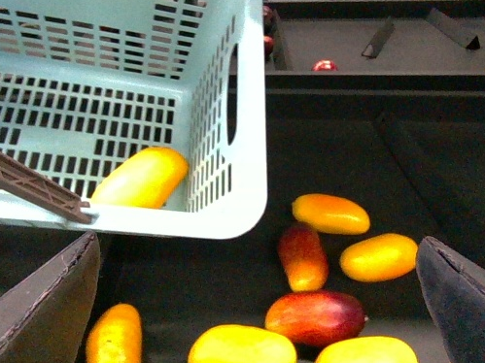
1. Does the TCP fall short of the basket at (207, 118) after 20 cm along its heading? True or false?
true
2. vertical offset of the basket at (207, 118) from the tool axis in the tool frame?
10.5 cm down
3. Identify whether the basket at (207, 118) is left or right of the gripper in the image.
left
